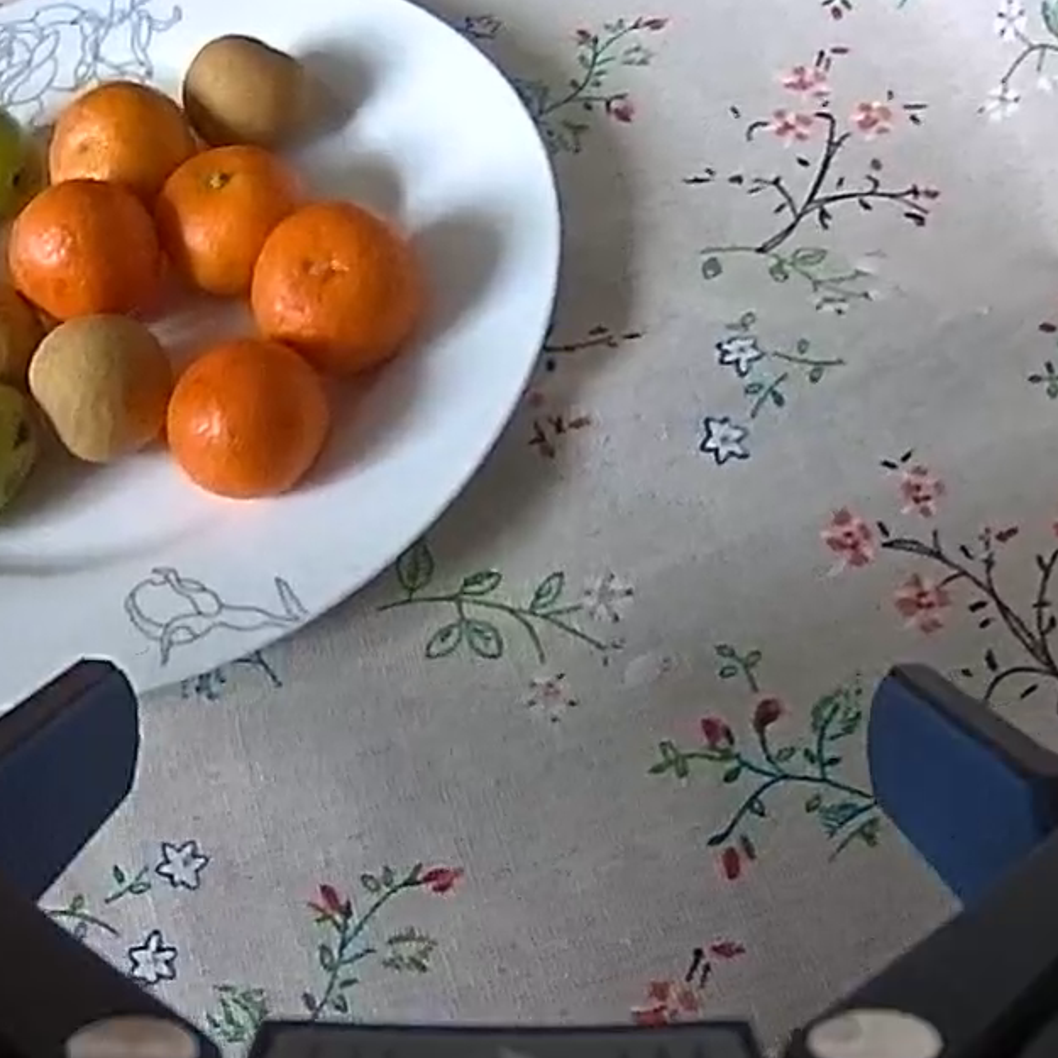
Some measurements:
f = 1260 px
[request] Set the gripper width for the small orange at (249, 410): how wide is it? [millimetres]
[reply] approx. 31 millimetres
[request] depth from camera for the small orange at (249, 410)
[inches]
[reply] approx. 8.7 inches
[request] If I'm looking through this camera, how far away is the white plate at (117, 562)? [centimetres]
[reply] approx. 22.9 centimetres
